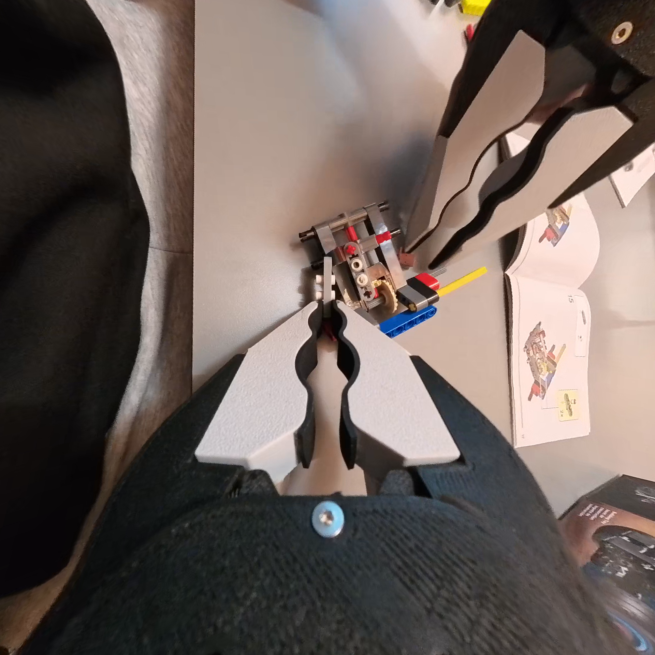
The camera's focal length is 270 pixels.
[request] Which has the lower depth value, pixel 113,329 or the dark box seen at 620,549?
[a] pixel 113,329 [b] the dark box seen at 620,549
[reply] a
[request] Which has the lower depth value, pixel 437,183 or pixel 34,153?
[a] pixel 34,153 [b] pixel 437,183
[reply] a
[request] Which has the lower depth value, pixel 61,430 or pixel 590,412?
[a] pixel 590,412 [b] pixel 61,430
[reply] b
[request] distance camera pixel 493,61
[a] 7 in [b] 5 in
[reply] b
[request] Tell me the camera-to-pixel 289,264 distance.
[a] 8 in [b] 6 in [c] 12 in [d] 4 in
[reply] b
